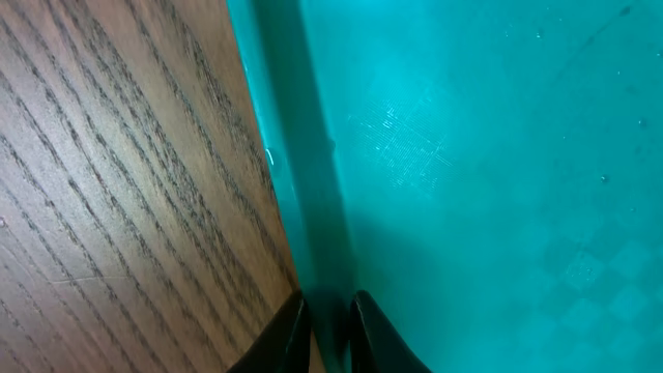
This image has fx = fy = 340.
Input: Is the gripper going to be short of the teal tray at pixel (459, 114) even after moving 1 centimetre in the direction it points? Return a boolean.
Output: true
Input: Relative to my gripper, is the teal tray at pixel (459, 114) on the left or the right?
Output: right
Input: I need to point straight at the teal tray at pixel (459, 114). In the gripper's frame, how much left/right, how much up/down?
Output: 36 mm right; 50 mm up
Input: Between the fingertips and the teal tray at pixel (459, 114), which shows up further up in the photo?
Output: the teal tray at pixel (459, 114)
